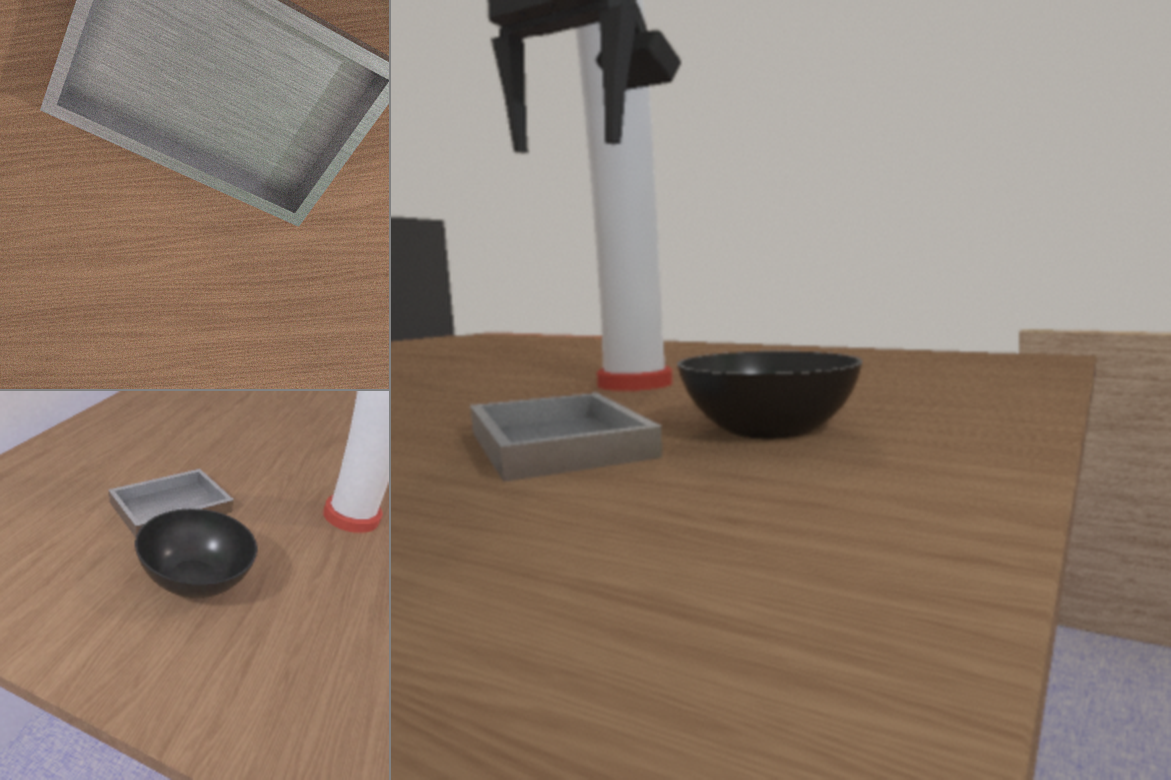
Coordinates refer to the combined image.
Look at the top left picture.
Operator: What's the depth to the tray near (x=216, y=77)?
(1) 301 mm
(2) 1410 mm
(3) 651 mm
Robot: 1
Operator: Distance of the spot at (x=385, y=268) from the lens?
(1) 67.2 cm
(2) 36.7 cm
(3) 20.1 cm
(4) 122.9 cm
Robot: 2
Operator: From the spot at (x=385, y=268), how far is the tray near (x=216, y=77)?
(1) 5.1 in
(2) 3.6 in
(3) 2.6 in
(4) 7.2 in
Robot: 4
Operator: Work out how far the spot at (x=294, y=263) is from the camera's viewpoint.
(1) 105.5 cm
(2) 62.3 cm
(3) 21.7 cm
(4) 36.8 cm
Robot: 4
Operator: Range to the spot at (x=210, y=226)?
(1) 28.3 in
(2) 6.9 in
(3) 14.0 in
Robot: 3
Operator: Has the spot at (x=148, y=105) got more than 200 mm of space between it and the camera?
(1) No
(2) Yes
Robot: 2
